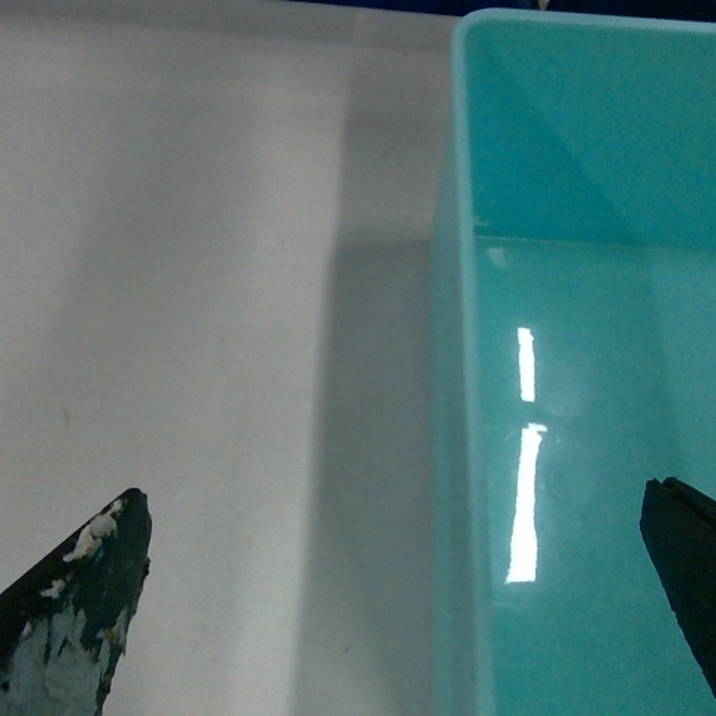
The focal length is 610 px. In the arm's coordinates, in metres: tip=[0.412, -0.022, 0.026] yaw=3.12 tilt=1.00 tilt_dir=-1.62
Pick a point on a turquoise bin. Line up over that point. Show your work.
Turquoise bin: at (637, 448)
Going straight down, the gripper lands at: (369, 594)
Gap right in the picture ≈ 0.104 m
Gap up in the picture ≈ 0.050 m
Picture right, in the arm's axes = (cos(yaw), sin(yaw)) = (cos(3.12), sin(3.12)) = (-1.000, 0.022)
Picture up, in the arm's axes = (-sin(yaw), cos(yaw)) = (-0.022, -1.000)
Move = gap right × picture right + gap up × picture up = 0.104 × (-1.000, 0.022) + 0.050 × (-0.022, -1.000) = (-0.105, -0.048) m
Target = tip + move = (0.412, -0.022) + (-0.105, -0.048) = (0.307, -0.070) m
Distance to move = √((-0.105)² + (-0.048)²) = 0.115 m
Lined up before moving (within 0.02 m)? 0.115 ≥ 0.02, so no
